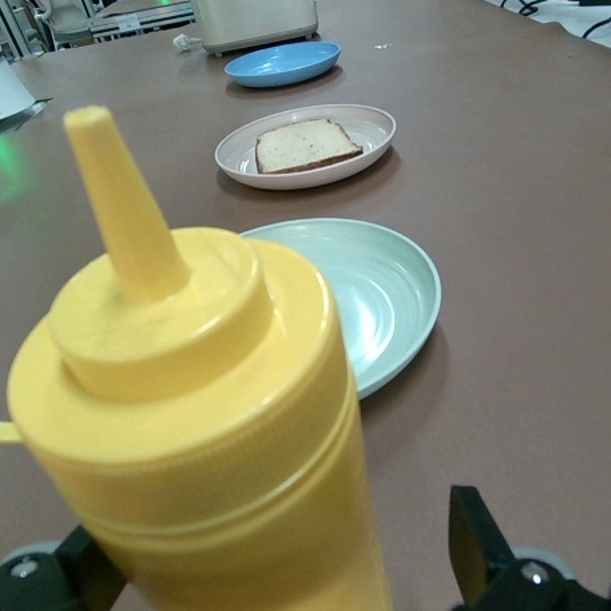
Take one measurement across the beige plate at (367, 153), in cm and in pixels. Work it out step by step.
True span ~ 19.2 cm
Edge pixels: (216, 164), (395, 131)
Span in pixels = sqrt((395 - 216)**2 + (164 - 131)**2) = 182 px
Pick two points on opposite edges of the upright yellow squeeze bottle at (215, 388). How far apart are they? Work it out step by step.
True span ~ 6.4 cm
Edge pixels: (100, 545), (310, 262)
Span in pixels = sqrt((310 - 100)**2 + (545 - 262)**2) = 352 px
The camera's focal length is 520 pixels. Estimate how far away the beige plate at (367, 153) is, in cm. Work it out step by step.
Distance from the camera = focal length * true span / span in pixels = 520 * 19.2 / 182 = 54.9 cm
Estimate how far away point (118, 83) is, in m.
1.022
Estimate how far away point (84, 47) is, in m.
1.434
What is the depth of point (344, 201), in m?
0.485
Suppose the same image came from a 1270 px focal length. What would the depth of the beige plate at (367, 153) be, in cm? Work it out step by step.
Distance from the camera = focal length * true span / span in pixels = 1270 * 19.2 / 182 = 134.0 cm
